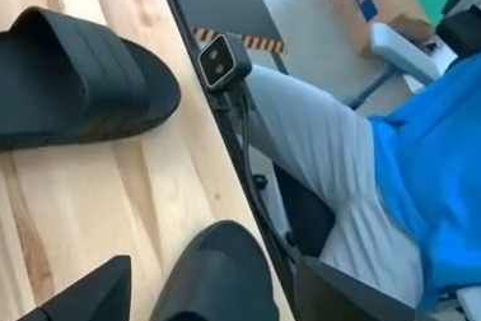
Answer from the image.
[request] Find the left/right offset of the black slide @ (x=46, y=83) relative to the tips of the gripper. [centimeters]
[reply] left: 11.7 cm
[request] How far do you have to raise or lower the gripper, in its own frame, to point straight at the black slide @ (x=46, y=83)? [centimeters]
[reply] up: 3.6 cm
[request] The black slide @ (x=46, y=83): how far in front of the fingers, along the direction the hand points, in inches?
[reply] 9.3 in
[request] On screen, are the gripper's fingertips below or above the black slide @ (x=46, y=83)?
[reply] below
